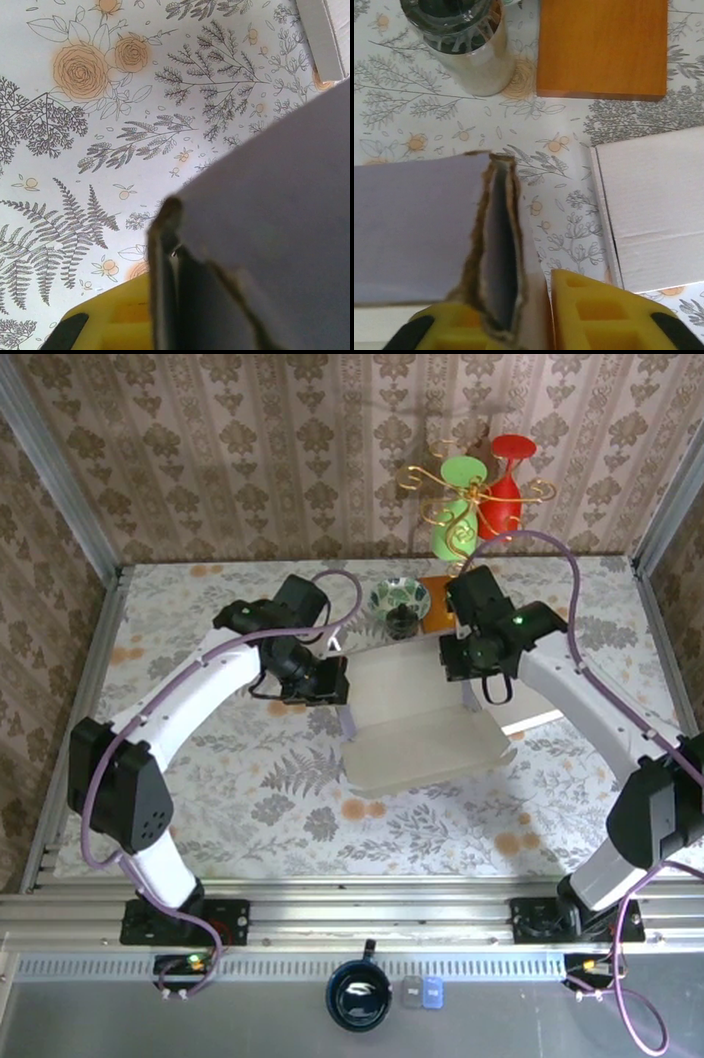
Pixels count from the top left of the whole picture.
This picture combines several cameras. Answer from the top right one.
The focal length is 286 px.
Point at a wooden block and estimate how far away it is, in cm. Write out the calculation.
Location: (601, 47)
Opposite edges: (539, 50), (667, 50)
Span in the image = 667 - 539 = 128 px
Actual span ≈ 12.0 cm
Depth = focal length · actual span / span in the image = 286 · 12.0 / 128 = 26.8 cm
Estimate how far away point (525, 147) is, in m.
0.278
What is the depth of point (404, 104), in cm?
28.6
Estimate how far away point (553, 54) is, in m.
0.265
